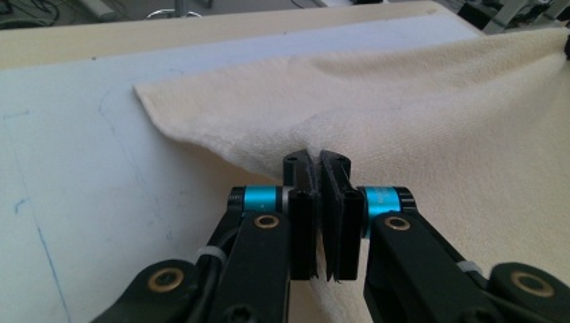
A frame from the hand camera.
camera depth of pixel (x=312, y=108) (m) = 0.247
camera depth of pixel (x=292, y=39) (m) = 0.335
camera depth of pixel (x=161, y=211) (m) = 0.172
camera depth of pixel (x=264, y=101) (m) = 0.240
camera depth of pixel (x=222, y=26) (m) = 0.319
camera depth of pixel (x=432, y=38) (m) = 0.453
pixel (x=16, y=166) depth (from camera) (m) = 0.166
